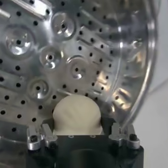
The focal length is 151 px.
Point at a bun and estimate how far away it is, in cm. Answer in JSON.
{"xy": [76, 115], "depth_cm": 22.3}
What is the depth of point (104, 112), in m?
0.275
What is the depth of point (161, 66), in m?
0.584
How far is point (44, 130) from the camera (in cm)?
17.0
